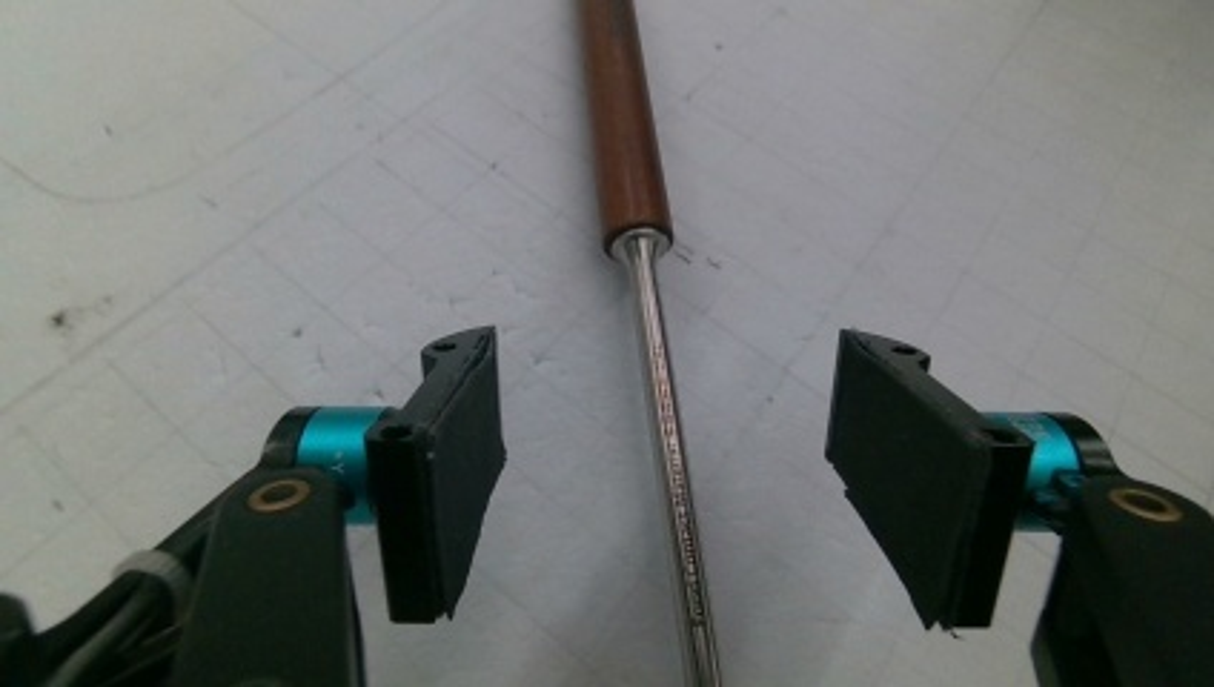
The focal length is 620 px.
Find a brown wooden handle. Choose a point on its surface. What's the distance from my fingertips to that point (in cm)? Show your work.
Where the fingertips would meet: at (660, 384), depth ≈ 11.4 cm
Brown wooden handle: at (634, 207), depth ≈ 14.7 cm
Ahead = object depth - fingertip depth = 14.7 - 11.4 = 3.3 cm
Right of the fingertips ≈ -0.3 cm
Down from the fingertips ≈ -3.9 cm
Distance = sqrt(ahead^2 + right^2 + down^2) = sqrt(3.3^2 + (-0.3)^2 + (-3.9)^2) = 5.1 cm
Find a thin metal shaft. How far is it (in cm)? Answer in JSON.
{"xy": [642, 244], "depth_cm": 14.7}
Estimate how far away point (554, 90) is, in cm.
18.8
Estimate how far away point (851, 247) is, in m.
0.17
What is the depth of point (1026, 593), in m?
0.13
